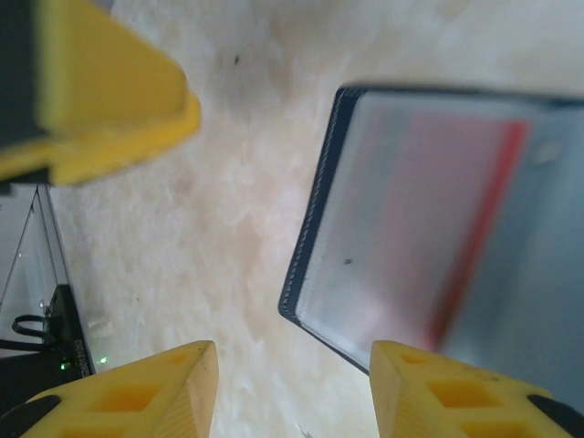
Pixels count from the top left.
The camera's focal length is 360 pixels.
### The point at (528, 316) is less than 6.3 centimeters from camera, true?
No

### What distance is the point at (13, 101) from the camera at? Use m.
0.08 meters

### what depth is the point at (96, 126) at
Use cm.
9 centimeters

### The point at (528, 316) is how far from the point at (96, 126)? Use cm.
13 centimeters

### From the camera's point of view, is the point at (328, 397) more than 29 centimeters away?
No

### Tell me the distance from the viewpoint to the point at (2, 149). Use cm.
8 centimeters

